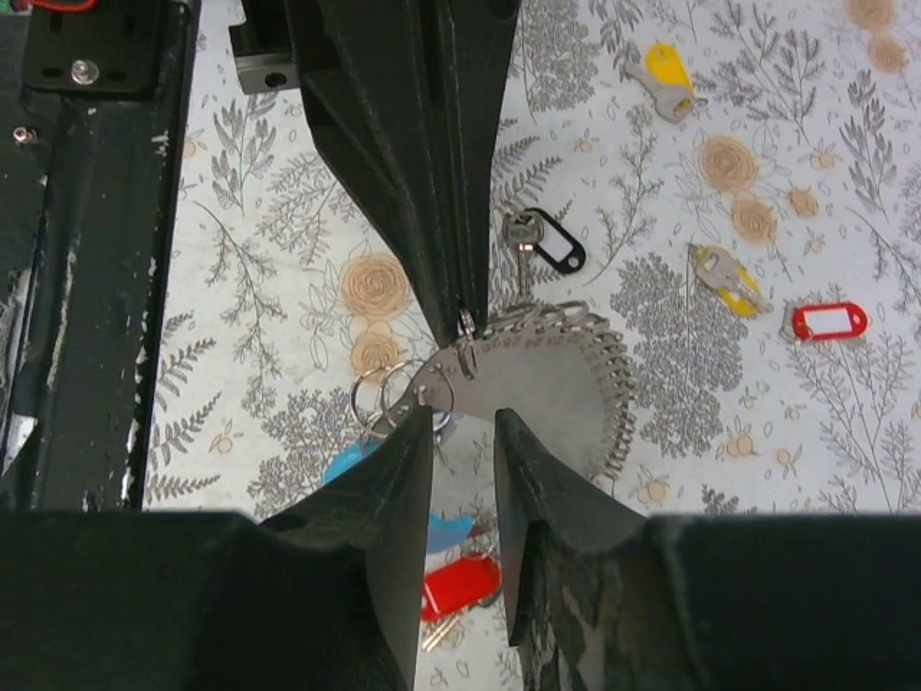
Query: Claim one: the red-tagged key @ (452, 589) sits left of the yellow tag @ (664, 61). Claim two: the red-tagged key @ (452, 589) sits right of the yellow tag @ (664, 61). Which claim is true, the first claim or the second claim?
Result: The first claim
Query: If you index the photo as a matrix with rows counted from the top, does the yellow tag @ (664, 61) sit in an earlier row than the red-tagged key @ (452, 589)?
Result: Yes
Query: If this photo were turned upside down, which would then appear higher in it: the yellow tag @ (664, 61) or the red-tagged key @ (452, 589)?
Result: The red-tagged key
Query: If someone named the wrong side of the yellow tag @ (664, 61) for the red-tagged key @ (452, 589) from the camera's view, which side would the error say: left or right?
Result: Right
